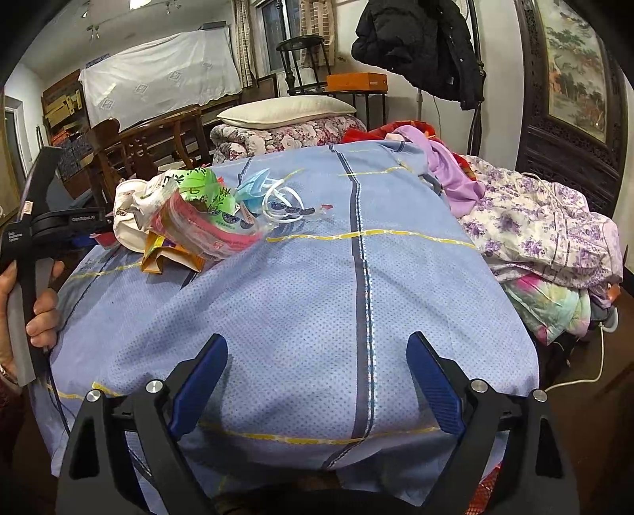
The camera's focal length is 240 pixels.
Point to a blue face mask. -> [254, 186]
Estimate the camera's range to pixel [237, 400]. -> 0.099 metres
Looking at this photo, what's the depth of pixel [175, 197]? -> 0.129 metres
